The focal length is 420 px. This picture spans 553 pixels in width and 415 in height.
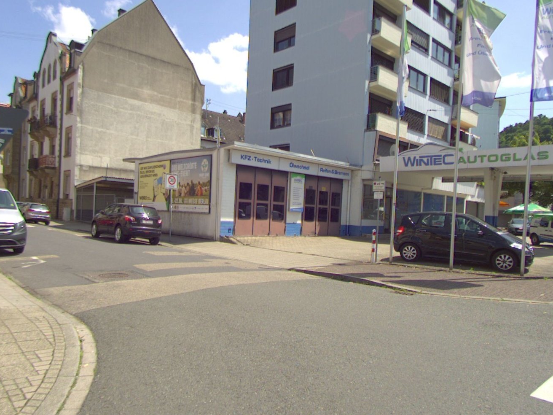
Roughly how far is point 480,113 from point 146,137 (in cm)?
3067

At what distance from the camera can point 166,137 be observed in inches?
1500

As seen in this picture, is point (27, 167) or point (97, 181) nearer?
point (97, 181)

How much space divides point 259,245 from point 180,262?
6203 millimetres

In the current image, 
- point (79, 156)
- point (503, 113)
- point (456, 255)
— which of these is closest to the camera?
point (456, 255)

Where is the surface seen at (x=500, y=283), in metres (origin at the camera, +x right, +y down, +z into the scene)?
(5.16, 1.70, 10.13)

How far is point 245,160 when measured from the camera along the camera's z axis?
62.1ft

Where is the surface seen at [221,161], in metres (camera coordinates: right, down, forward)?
(-2.46, -1.96, 18.49)

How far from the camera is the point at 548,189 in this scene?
53.8m

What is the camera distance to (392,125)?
25.4 meters

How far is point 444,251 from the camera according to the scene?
13108 mm

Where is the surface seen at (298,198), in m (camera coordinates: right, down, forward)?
(1.10, -0.44, 21.71)

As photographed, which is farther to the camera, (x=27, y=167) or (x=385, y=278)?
(x=27, y=167)

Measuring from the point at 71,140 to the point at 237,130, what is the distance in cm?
3787

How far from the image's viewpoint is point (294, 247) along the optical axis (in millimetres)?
16802

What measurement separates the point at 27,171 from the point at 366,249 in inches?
1415

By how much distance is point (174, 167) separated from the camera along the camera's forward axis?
21.1 m

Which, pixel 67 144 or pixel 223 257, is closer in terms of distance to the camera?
pixel 223 257

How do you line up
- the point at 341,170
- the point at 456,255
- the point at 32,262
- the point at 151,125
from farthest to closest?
1. the point at 151,125
2. the point at 341,170
3. the point at 456,255
4. the point at 32,262

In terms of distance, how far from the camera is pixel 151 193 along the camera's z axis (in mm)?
22789

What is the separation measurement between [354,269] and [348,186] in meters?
14.1

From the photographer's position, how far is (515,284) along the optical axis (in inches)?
396

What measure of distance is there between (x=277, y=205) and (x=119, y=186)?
16.1 metres
